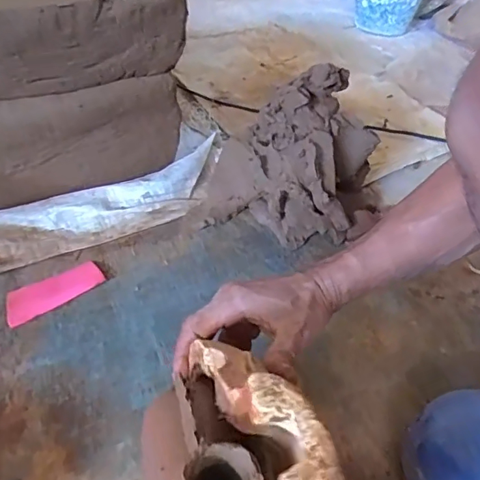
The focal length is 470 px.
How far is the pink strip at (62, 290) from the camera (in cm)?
57.2
